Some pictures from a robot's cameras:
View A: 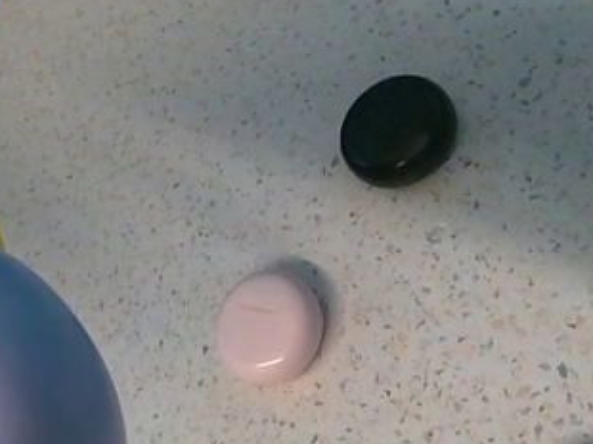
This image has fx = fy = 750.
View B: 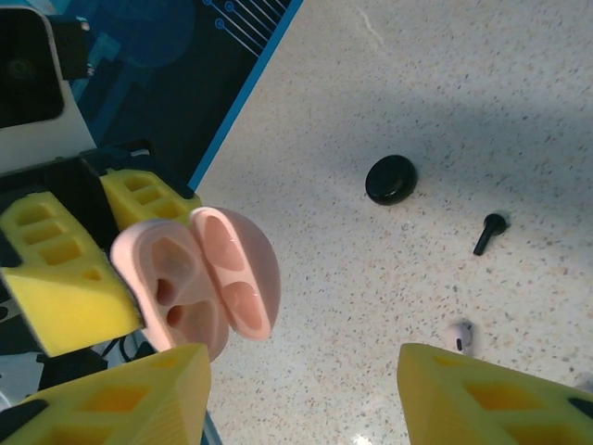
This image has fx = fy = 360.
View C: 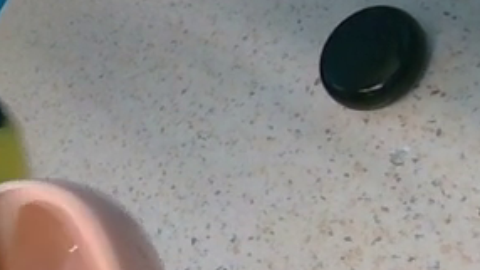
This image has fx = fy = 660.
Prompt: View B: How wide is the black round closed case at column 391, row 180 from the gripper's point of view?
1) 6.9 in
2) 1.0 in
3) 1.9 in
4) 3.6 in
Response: 3

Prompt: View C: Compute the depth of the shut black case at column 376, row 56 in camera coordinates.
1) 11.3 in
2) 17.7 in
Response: 1

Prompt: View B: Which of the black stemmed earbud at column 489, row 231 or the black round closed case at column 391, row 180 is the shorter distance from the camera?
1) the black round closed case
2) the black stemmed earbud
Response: 2

